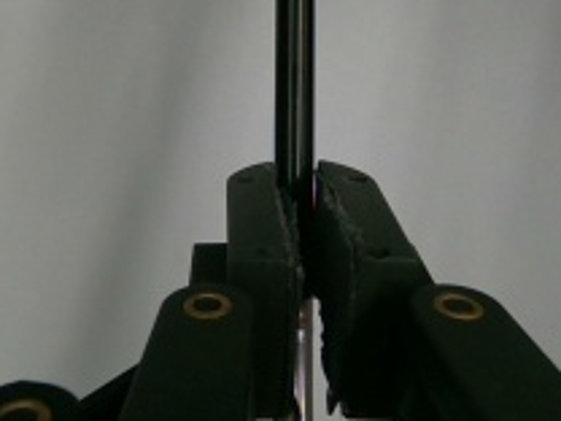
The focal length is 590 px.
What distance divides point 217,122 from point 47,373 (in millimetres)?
118

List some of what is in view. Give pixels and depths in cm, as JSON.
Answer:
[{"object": "black rod", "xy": [295, 14], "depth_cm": 9.1}]

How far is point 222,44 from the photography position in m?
0.247

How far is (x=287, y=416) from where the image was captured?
86 millimetres

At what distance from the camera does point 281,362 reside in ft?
0.263

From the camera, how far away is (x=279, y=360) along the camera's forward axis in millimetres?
80

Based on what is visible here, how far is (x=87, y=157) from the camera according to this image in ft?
0.777

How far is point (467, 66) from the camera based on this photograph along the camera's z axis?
0.248m

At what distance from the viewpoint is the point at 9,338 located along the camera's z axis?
22.4 centimetres

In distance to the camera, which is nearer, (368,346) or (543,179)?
(368,346)

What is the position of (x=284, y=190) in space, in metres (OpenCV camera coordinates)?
(0.000, -0.003, 0.097)

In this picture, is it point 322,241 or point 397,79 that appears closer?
point 322,241

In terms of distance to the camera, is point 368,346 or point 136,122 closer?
point 368,346

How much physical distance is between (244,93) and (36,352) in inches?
5.19

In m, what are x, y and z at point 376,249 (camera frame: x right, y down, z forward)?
(0.013, 0.005, 0.081)

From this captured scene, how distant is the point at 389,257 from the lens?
0.260 feet

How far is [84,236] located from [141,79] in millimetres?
70

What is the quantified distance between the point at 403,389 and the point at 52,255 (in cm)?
18.5
